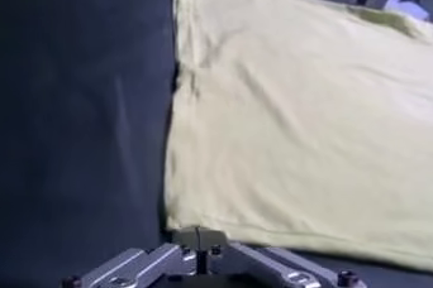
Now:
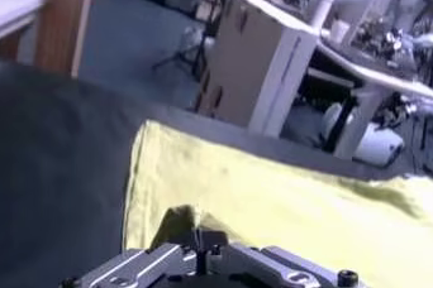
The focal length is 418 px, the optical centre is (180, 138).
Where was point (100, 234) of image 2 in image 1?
[149, 44]
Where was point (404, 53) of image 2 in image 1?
out of view
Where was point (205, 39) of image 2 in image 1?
out of view
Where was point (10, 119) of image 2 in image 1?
out of view
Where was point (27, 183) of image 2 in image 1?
[84, 8]
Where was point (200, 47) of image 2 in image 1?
out of view
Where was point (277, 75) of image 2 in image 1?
out of view
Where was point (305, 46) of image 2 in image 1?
out of view
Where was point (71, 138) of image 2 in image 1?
out of view
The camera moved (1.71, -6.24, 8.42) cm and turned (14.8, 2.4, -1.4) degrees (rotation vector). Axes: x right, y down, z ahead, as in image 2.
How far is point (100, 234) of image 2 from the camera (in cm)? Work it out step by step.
In image 1: (149, 44)
Lens distortion: small
With the camera's turn undone = (149, 44) rotated by (-14.8, -2.4, 1.4) degrees = (133, 152)
Parallax in y = 152 - 234 = -82 px
Pixels from centre = 152 - 138 = 14 px
Depth = (focal length × move down - pixels from centre × move ahead) / parallax = (418 × (-6.24) - 14 × 8.42) / (-82) = (-2608.32 - 117.88) / (-82) = -2726.2 / (-82) = 33.2 cm
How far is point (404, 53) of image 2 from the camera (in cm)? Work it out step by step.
In image 1: out of view, so can't triangulate
Depth ≈ 261.7 cm
